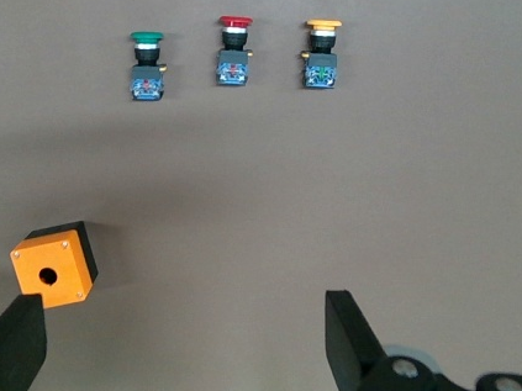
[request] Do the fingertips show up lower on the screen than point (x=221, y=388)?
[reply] no
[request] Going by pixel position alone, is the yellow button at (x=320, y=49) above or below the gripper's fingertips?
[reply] above
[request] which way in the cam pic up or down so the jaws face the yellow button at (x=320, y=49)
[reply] up
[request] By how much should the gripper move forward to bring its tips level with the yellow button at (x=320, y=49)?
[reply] 40.4 centimeters
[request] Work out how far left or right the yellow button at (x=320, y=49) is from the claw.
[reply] 13.5 centimeters right
